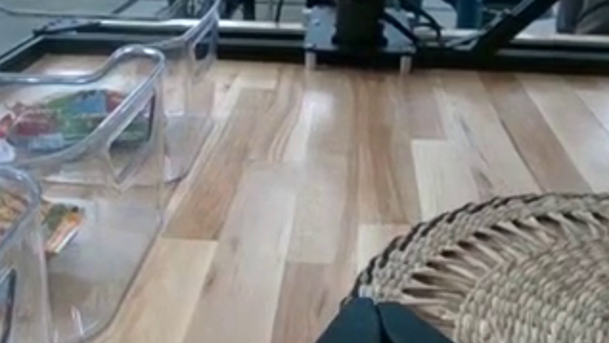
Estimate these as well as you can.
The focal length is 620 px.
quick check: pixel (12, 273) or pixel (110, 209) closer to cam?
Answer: pixel (12, 273)
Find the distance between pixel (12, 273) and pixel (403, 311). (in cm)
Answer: 19.3 cm
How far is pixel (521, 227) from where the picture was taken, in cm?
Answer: 40.0 cm
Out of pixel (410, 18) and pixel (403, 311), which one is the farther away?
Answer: pixel (410, 18)
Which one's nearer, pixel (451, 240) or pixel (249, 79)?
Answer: pixel (451, 240)
